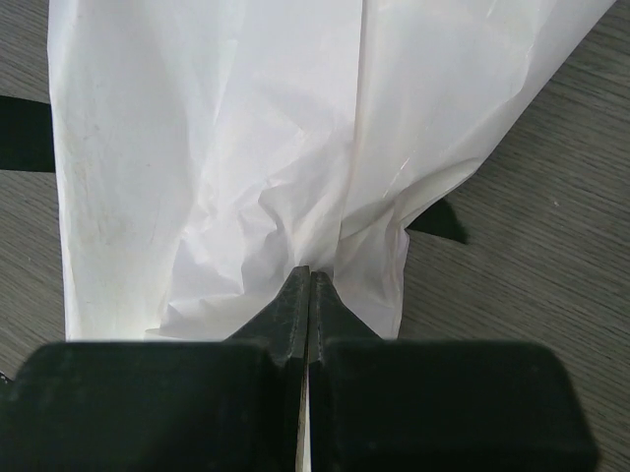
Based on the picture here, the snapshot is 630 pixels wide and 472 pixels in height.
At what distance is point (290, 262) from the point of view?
0.501 ft

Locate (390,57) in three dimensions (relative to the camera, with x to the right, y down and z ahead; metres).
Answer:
(0.027, -0.065, 0.141)

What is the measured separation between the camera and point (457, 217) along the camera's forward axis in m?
0.163

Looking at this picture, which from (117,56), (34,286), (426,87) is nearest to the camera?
(426,87)

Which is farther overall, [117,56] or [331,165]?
[117,56]

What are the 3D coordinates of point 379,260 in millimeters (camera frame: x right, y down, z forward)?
(25, 10, 155)

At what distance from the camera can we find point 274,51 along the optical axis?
0.513ft

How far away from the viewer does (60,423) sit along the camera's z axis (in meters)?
0.030

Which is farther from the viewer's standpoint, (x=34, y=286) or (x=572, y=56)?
(x=34, y=286)

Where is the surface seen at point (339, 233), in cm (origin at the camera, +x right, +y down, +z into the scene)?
(0.9, -0.1, 14.7)

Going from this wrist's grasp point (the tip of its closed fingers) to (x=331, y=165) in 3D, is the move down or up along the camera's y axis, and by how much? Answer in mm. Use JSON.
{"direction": "up", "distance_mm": 44}

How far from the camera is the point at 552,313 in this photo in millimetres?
160

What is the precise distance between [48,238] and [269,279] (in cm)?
14.6

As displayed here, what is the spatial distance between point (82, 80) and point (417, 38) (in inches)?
6.45

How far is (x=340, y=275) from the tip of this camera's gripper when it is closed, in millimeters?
13

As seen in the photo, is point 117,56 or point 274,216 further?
point 117,56

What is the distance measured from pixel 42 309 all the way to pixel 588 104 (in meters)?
0.292

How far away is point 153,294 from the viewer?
208mm

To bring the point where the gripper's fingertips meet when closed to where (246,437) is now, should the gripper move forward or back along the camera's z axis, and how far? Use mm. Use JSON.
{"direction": "back", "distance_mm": 114}

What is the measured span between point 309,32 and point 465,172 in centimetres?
8.1

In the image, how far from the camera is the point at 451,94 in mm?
140

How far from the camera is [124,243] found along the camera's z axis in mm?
205

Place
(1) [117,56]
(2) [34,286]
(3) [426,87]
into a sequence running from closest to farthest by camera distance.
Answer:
(3) [426,87]
(1) [117,56]
(2) [34,286]

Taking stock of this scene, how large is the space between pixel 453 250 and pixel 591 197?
56 millimetres

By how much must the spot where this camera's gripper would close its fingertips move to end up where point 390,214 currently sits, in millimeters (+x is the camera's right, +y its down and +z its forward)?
(32, -26, 1)

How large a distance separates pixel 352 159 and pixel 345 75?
0.032 metres

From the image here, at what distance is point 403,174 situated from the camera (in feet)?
0.468
